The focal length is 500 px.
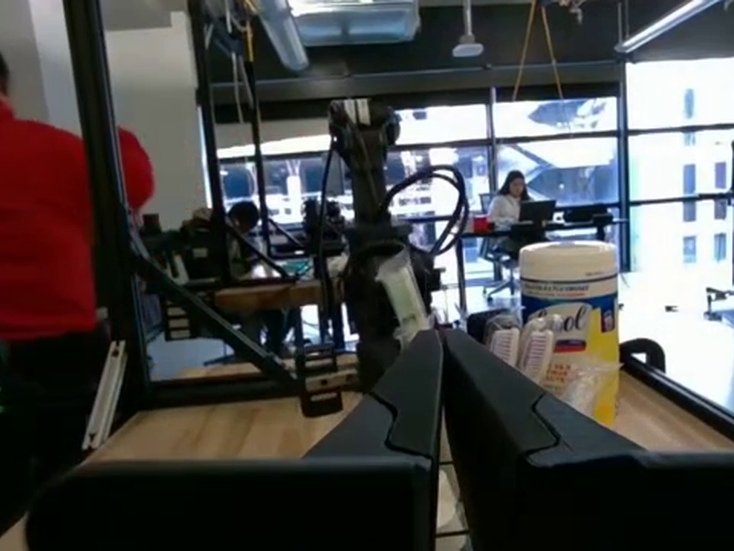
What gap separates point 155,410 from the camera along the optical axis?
0.740 metres

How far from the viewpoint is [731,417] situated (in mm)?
523

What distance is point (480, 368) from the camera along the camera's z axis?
8.4cm

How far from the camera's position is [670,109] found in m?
4.185

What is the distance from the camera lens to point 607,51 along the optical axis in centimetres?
414.0

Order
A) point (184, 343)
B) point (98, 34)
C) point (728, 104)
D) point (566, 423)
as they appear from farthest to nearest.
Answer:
point (728, 104) → point (184, 343) → point (98, 34) → point (566, 423)

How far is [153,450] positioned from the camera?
61.5 cm

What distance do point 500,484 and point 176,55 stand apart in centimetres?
404.5

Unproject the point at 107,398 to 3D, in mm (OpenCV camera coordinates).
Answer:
(-345, 165, 688)

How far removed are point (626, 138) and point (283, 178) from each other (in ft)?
9.989

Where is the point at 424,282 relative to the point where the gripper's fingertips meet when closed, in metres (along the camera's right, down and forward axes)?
(0.029, -0.012, 0.293)

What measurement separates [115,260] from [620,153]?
455.7 centimetres

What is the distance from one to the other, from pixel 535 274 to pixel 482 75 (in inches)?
164.90

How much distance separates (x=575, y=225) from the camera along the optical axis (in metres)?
3.929

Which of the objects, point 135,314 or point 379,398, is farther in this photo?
point 135,314

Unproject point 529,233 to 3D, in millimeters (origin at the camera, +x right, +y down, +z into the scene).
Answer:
(1255, -324, 3752)

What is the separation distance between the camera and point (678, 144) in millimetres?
4226

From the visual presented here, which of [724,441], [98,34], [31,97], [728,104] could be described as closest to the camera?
[724,441]

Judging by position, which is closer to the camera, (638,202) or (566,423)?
(566,423)

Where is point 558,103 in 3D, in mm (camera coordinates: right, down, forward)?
(1699, -1522, 4269)

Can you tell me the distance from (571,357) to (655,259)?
4.566 metres

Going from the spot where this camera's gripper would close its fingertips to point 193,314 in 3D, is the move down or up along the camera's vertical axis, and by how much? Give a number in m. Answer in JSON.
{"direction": "down", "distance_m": 0.038}

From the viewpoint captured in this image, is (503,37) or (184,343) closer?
(184,343)

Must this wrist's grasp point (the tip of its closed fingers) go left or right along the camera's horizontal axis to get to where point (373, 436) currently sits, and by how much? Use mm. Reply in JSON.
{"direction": "left", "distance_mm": 17}

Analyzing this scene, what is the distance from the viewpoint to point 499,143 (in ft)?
14.343

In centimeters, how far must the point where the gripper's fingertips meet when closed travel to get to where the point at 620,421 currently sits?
55.4

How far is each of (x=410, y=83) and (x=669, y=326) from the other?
9.296 ft
